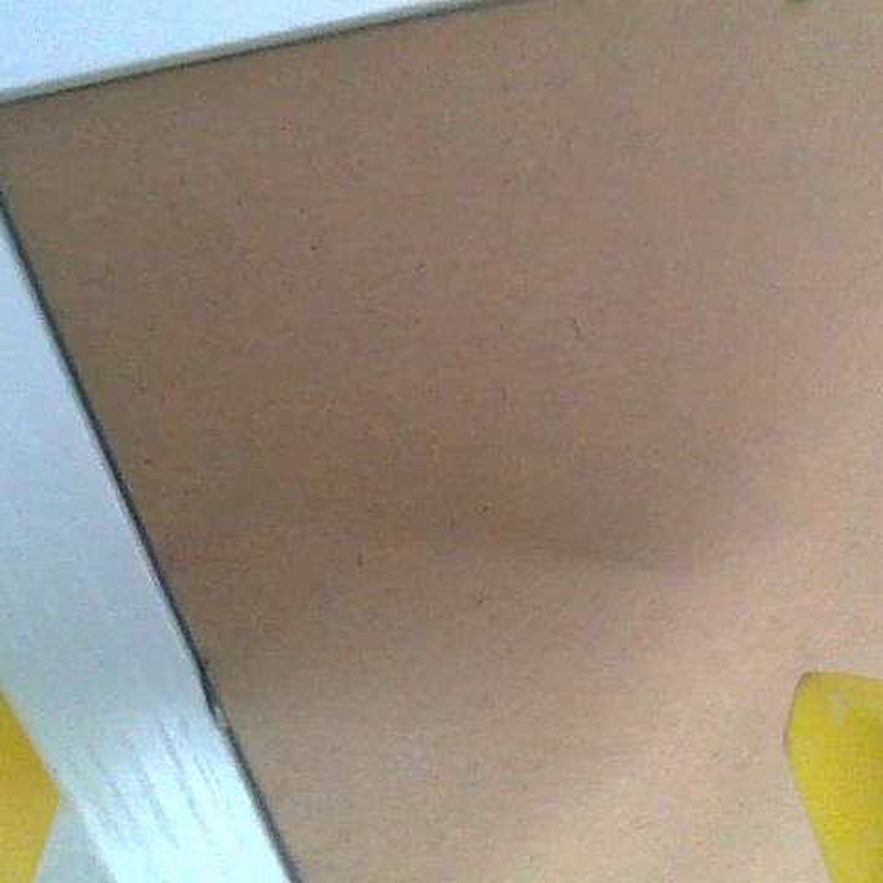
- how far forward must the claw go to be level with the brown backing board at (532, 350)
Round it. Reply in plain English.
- The remaining forward travel before the fingers are even with the brown backing board at (532, 350) is 0.03 metres.
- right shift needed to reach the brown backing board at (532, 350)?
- Yes.
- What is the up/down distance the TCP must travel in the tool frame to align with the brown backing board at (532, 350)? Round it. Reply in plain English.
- In the wrist view, the vertical jog that puts the tool tip in line with the brown backing board at (532, 350) is 0.04 metres up.
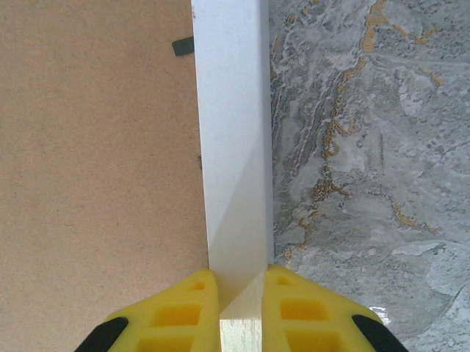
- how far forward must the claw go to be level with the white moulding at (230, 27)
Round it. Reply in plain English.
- The remaining forward travel before the fingers are even with the white moulding at (230, 27) is 0.02 metres.
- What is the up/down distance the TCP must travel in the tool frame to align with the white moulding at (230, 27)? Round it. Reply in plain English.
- In the wrist view, the vertical jog that puts the tool tip in line with the white moulding at (230, 27) is 0.08 metres up.
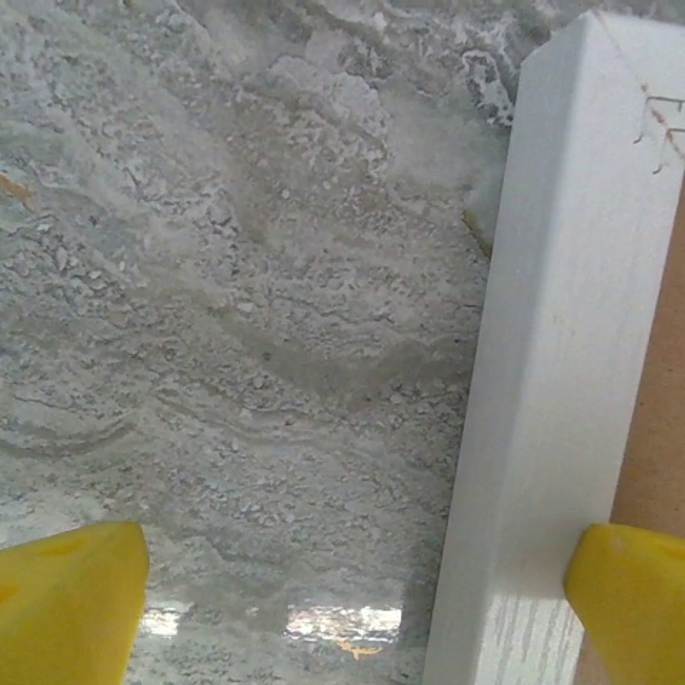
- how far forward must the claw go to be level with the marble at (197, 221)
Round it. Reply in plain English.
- The remaining forward travel before the fingers are even with the marble at (197, 221) is 0.03 metres.
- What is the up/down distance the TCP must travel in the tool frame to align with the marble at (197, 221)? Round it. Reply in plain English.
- In the wrist view, the vertical jog that puts the tool tip in line with the marble at (197, 221) is 0.05 metres up.
